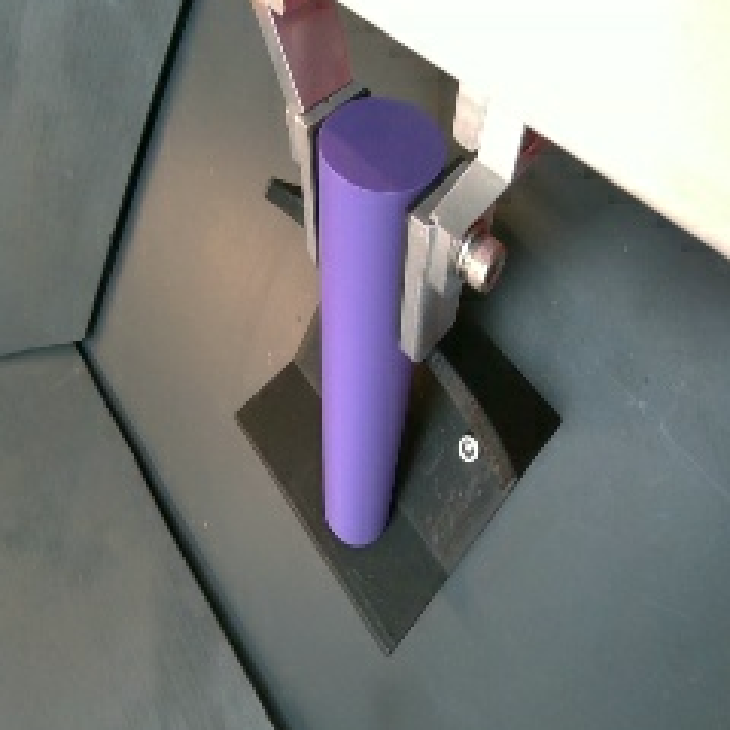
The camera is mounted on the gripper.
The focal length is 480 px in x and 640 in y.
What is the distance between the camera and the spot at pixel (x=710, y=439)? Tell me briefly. The depth is 175 mm.
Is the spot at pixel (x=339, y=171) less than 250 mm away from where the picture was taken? yes
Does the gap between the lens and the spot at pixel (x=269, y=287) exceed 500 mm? no
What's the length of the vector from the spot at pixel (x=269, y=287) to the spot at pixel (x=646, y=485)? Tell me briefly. Best guess: 204 mm.
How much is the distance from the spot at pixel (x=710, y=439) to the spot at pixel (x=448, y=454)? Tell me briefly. I get 100 mm.
